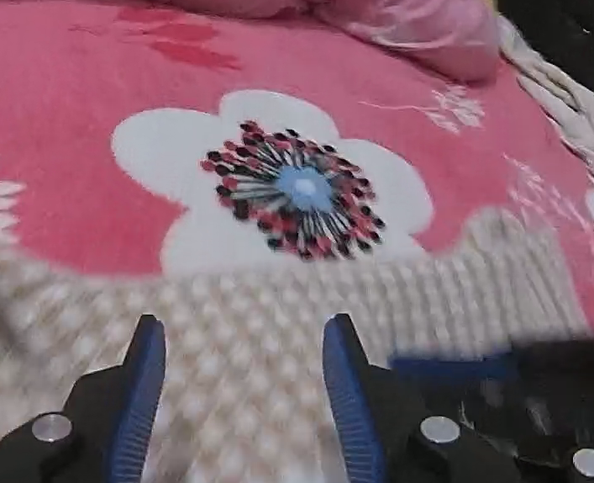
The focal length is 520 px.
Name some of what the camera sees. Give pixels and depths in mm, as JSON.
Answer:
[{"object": "sweater", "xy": [254, 399], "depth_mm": 186}]

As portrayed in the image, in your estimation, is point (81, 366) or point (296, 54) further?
point (296, 54)

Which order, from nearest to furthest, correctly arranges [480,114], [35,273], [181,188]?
[35,273], [181,188], [480,114]

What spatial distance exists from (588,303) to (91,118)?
43.9 centimetres

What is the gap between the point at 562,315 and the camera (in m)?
0.314

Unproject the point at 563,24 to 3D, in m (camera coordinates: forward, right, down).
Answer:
(0.854, 0.537, -0.408)

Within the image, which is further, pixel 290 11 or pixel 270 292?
pixel 290 11

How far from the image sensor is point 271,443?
0.176 m

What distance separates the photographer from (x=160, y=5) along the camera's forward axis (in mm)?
480

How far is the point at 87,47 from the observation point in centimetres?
37.8

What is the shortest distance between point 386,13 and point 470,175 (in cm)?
26.0

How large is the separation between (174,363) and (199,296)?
0.111ft

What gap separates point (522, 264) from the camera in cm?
32.5

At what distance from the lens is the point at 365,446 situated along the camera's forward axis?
8.5 cm

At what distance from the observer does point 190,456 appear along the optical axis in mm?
162

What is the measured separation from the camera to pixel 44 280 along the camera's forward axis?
18.4cm

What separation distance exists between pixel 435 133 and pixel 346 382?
1.464ft

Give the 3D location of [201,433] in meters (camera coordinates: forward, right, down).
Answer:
(0.169, -0.032, 0.068)
